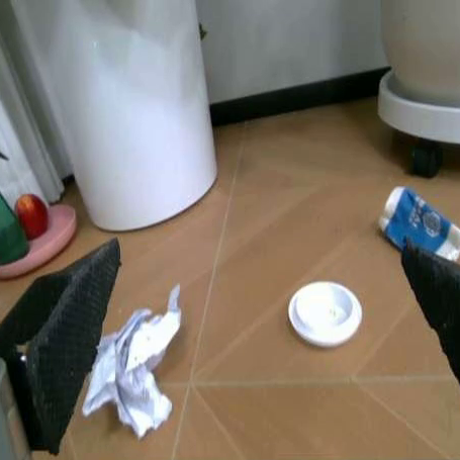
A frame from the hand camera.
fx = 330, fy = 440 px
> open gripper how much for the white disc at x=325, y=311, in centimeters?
9.8 centimeters.
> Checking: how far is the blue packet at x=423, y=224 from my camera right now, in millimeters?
498 millimeters.
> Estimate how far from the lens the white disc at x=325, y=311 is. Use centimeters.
46.5 centimeters.
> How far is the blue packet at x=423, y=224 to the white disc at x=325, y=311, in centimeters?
19.0 centimeters.
